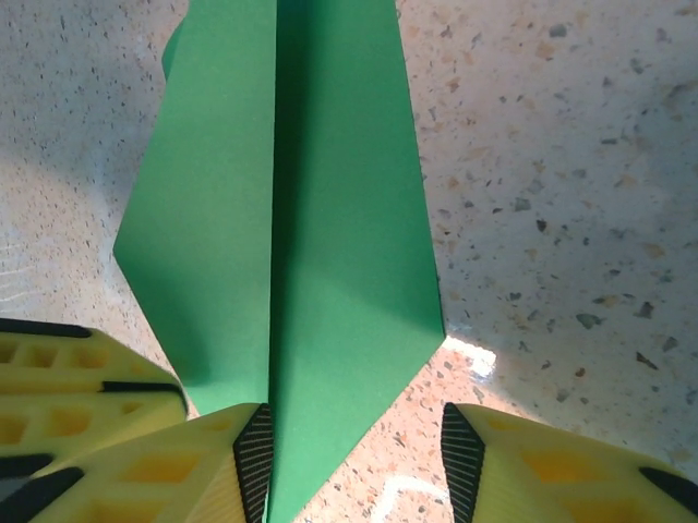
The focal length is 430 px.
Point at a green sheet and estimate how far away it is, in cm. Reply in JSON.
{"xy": [352, 316], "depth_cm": 12.3}
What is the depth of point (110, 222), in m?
0.206
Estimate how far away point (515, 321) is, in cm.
9.4
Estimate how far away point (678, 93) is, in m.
0.068
